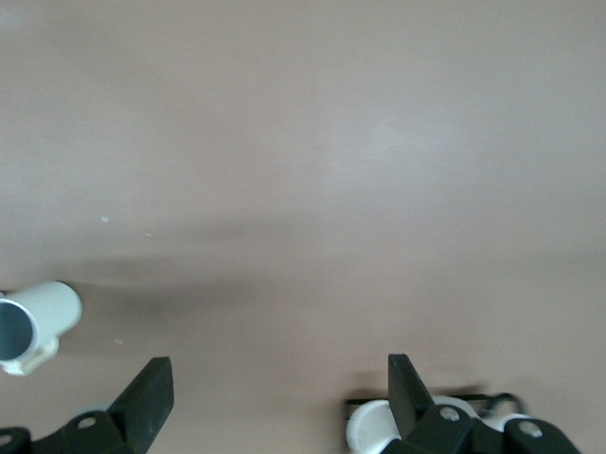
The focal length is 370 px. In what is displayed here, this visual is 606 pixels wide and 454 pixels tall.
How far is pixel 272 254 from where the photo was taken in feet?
1.742

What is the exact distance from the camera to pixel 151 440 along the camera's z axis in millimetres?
127

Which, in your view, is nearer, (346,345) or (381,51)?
(381,51)

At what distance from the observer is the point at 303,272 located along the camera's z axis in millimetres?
534

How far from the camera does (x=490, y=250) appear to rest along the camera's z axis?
528mm

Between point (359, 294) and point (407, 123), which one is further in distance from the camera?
point (359, 294)

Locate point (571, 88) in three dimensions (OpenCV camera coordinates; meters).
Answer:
(0.365, -0.192, 0.498)

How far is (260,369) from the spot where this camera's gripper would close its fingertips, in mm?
424

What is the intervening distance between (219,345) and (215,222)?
0.186 meters

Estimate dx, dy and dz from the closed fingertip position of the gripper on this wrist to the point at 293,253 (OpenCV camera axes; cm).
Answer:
(-0.7, -2.3, 36.7)

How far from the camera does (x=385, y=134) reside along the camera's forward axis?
0.507 m

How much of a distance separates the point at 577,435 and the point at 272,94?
2.271ft

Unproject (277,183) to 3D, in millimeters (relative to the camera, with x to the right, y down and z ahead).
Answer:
(-39, -64, 517)

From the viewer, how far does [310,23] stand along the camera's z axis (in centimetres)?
48.8

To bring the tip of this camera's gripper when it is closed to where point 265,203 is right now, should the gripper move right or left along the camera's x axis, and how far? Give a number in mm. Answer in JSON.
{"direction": "left", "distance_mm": 46}

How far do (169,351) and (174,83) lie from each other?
389mm

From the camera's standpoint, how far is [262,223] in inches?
20.67

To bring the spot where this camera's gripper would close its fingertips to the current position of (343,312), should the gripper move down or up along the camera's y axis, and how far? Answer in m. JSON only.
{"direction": "down", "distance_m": 0.065}

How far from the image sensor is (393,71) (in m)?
0.496

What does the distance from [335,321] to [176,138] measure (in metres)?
0.348

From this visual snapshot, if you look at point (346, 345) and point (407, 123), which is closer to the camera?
point (407, 123)

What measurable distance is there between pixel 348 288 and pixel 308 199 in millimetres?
143

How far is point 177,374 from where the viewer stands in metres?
0.555

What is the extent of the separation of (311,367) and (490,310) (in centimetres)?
28.1

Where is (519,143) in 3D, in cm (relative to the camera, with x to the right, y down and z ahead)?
(29.9, -11.9, 50.8)
